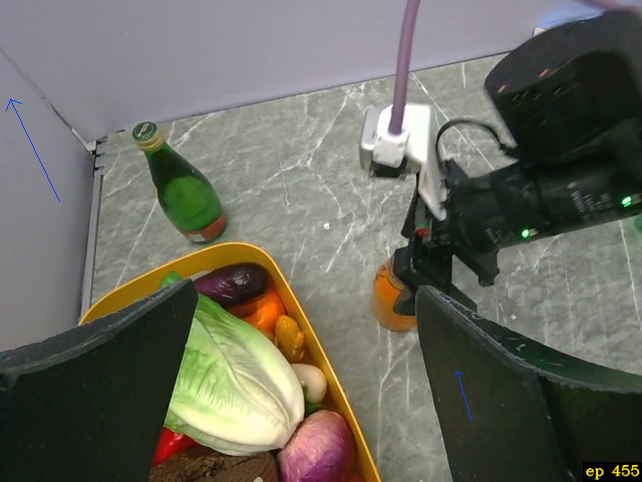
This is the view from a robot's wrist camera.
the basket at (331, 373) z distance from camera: 33.4 cm
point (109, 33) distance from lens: 53.6 cm
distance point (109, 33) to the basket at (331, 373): 53.9 cm
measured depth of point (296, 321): 40.2 cm
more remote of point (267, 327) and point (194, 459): point (267, 327)
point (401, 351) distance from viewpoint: 45.2 cm
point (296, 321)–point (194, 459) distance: 15.1 cm
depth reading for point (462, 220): 27.9 cm
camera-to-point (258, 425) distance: 29.6 cm
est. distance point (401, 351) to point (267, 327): 15.8 cm
